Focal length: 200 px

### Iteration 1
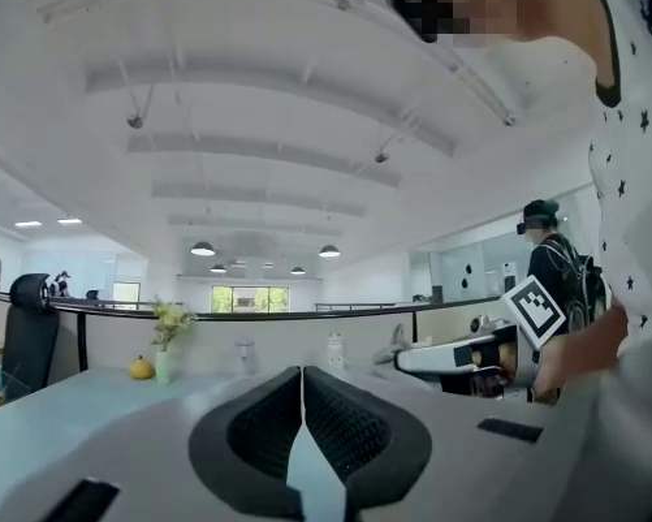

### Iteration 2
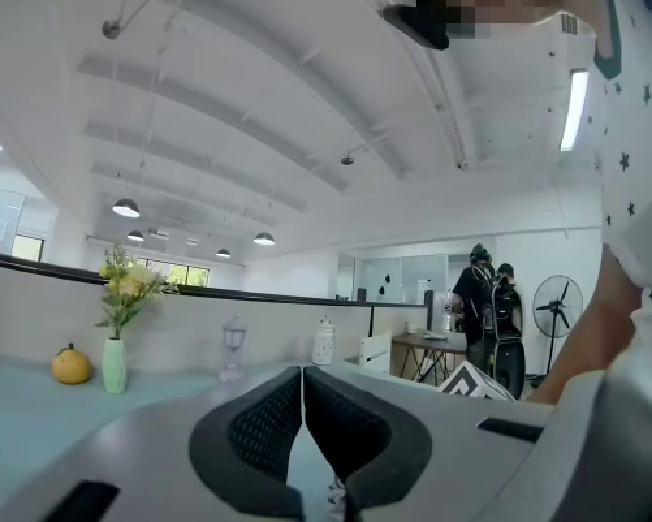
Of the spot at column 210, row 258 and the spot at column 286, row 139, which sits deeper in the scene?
spot at column 210, row 258
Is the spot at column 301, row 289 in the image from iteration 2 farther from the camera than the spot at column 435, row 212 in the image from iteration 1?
Yes.
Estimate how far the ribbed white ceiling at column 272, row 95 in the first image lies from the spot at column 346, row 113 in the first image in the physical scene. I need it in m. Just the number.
1.01
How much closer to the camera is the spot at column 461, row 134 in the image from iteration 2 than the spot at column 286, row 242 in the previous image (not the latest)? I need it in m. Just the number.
3.93
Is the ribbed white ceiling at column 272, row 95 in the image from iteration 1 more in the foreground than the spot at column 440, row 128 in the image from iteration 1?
Yes.
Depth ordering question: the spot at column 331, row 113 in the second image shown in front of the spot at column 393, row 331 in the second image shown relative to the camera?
No.
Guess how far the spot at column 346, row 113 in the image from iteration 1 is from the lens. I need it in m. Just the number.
2.34
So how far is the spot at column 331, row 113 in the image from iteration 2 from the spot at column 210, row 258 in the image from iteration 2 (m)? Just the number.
4.76
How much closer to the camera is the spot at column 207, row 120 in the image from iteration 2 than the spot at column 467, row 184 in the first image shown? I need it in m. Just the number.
0.58
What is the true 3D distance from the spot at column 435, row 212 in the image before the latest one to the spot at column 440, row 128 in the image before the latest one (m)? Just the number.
1.60
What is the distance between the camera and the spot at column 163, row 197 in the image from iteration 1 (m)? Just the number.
3.41
